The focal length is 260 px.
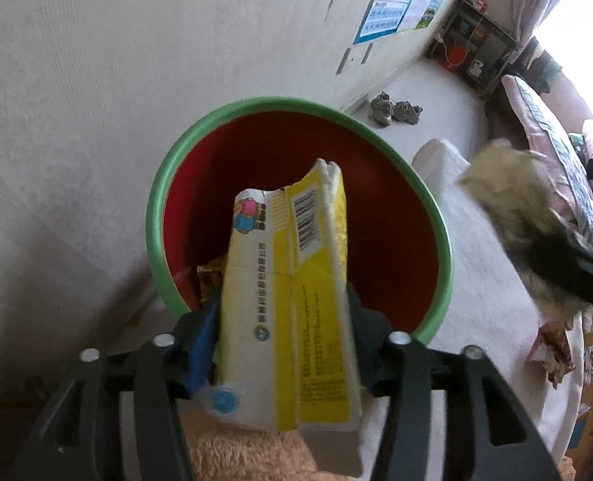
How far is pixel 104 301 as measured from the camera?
1.236 ft

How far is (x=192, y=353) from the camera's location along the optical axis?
0.073 meters

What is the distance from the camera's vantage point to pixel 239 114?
206 mm

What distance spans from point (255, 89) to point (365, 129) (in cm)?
22.2

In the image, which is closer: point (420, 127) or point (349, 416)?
point (349, 416)

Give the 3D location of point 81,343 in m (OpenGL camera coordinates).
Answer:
(-0.425, -0.218, -0.367)

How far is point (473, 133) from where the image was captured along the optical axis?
1286 mm

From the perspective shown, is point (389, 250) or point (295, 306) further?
point (389, 250)

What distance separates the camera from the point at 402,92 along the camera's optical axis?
3.979 ft

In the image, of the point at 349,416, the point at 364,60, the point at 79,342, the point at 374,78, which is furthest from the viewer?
the point at 374,78

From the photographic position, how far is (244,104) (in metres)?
0.204

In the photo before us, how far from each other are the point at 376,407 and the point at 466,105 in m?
2.097

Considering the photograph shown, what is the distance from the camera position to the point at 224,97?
0.319 metres

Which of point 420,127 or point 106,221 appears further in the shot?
point 420,127

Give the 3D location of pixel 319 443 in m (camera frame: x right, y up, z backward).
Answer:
(0.019, -0.155, -0.156)

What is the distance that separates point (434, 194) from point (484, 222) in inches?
3.50

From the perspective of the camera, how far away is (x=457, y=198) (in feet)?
0.908

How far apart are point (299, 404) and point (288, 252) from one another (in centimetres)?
6.3

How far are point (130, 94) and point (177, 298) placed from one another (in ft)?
0.670

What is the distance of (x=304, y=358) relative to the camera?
0.091m

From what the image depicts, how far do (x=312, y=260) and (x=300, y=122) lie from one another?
0.182 metres

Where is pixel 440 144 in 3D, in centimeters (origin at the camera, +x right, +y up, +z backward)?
(20.9, 13.5, -32.2)

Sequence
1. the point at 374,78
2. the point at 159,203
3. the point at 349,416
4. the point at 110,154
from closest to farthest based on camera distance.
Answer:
the point at 349,416 < the point at 159,203 < the point at 110,154 < the point at 374,78
